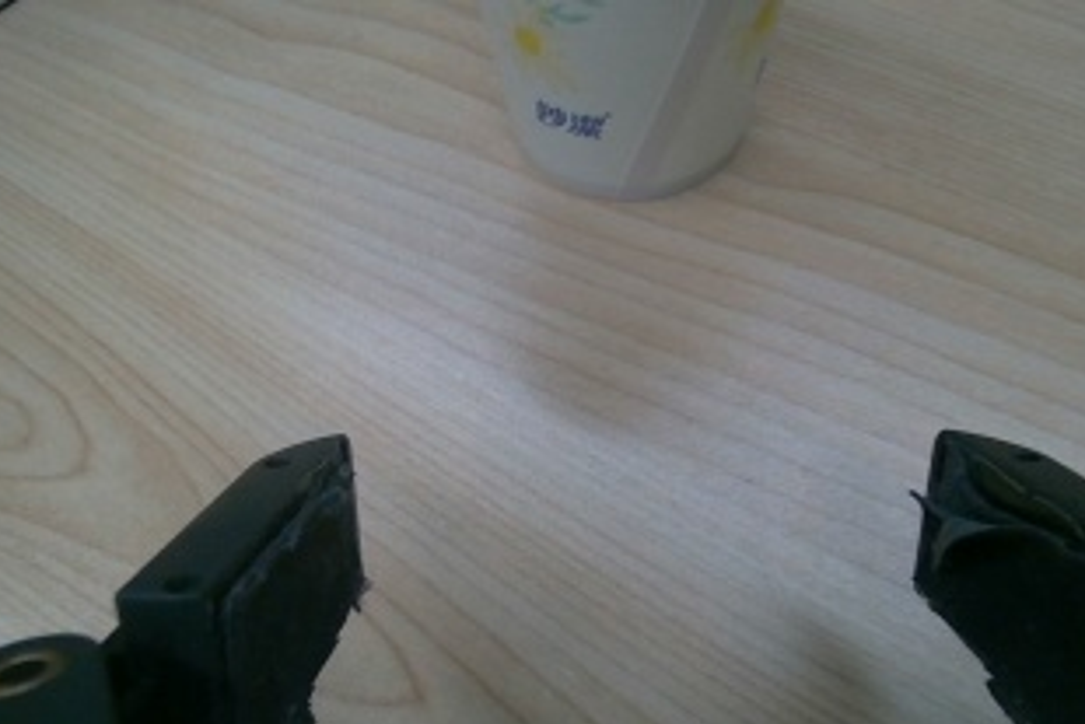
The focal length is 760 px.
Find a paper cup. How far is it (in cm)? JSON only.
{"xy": [628, 89], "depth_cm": 13.9}
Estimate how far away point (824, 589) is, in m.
0.12
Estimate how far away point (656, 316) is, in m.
0.15
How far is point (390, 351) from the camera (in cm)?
14.9
